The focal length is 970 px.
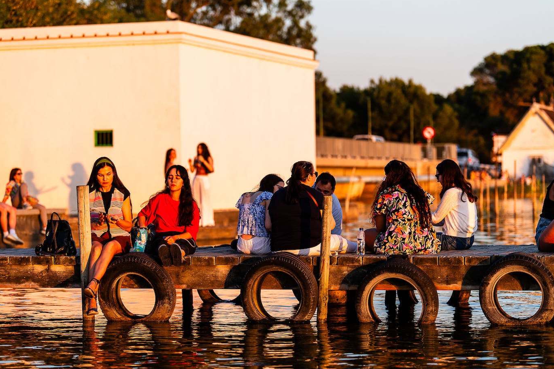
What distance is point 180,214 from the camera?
11650mm

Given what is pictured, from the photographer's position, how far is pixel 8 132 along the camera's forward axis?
88.9ft

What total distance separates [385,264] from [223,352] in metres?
2.37

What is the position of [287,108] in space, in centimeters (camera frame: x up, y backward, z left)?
(241, -3081, -34)

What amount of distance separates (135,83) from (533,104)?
55515mm

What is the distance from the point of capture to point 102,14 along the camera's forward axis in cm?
5900

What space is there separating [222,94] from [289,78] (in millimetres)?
3772

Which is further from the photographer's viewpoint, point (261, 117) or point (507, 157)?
point (507, 157)

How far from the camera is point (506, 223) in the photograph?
1336 inches

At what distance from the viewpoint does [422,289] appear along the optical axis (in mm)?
10780

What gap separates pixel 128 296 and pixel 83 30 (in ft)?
45.0

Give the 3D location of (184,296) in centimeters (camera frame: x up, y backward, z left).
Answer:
(-148, -1282, 122)

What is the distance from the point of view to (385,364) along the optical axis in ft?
28.6

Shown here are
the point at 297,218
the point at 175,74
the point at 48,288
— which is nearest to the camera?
the point at 297,218

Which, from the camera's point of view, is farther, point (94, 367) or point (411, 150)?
point (411, 150)

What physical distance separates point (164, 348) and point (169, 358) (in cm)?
58

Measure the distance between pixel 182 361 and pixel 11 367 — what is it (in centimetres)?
153

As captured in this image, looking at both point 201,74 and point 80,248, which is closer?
point 80,248

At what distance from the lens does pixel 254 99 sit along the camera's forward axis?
29.0 meters

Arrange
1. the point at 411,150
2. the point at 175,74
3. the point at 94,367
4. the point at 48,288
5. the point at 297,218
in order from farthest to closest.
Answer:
the point at 411,150, the point at 175,74, the point at 48,288, the point at 297,218, the point at 94,367

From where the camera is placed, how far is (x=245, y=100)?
93.9 ft

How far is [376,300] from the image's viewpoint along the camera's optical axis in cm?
1358

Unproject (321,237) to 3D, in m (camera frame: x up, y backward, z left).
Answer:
(-0.61, -11.13, -0.51)
